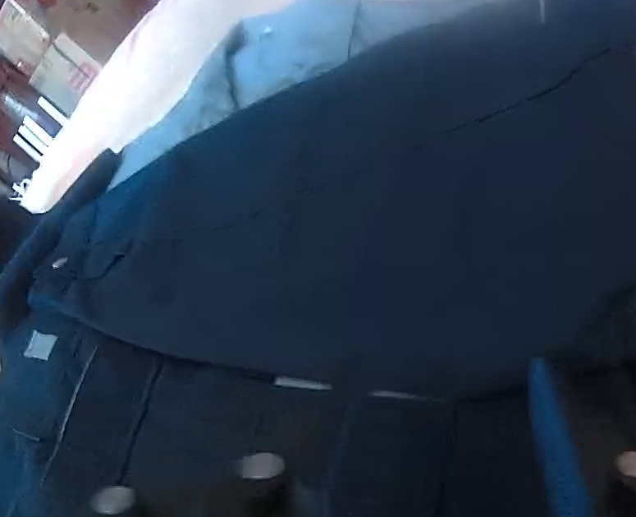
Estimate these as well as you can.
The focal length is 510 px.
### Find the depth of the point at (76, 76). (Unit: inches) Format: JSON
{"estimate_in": 62.2}

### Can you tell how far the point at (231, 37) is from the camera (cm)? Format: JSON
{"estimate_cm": 45.5}

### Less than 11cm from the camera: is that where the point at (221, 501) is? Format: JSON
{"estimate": true}

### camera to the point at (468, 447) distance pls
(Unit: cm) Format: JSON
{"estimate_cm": 12.6}

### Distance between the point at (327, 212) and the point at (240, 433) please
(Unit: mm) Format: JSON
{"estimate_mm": 95}

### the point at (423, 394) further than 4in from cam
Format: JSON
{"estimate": true}

